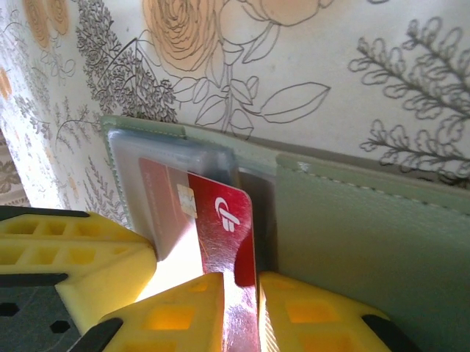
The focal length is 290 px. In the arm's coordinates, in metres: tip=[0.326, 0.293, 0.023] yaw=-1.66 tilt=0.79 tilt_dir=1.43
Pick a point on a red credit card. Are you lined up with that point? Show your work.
Red credit card: pixel (229, 213)
Spot straight below the gripper: (240, 284)
Error right in the image ≈ 0.000 m
Error up in the image ≈ 0.028 m
Image right, in the arm's axes = (cos(yaw), sin(yaw)) = (cos(-1.66), sin(-1.66)) = (-0.089, -0.996)
Image up, in the arm's axes = (-sin(yaw), cos(yaw)) = (0.996, -0.089)
Move = error right * image right + error up * image up = 0.000 * (-0.089, -0.996) + 0.028 * (0.996, -0.089) = (0.028, -0.002) m
New position = tip + move = (0.326, 0.293) + (0.028, -0.002) = (0.354, 0.291) m
Length of the move = sqrt(0.028^2 + (-0.002)^2) = 0.028 m
Lined up (within 0.02 m)? 0.028 >= 0.02, so no
